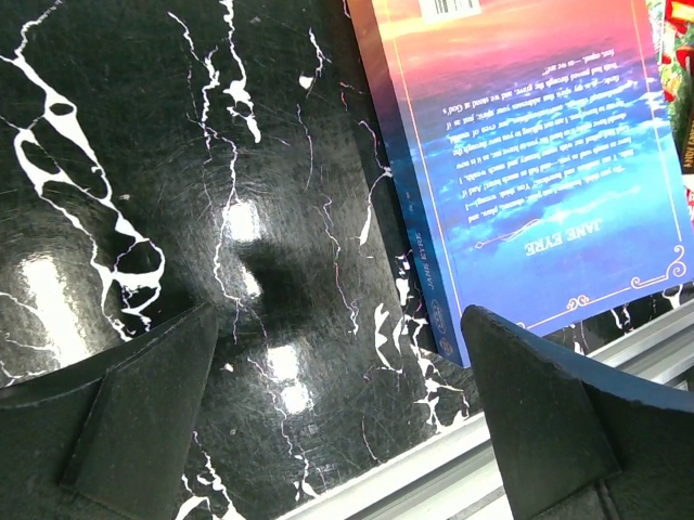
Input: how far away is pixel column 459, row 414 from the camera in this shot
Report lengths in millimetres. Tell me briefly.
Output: Estimated at 241 millimetres.
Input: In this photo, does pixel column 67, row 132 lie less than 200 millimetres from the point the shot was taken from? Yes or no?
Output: yes
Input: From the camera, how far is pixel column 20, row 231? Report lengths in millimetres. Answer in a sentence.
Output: The camera is 153 millimetres from pixel column 20, row 231.
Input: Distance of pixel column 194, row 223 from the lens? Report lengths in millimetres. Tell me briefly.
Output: About 177 millimetres from the camera.
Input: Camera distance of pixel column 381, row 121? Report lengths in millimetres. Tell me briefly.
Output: Estimated at 202 millimetres.
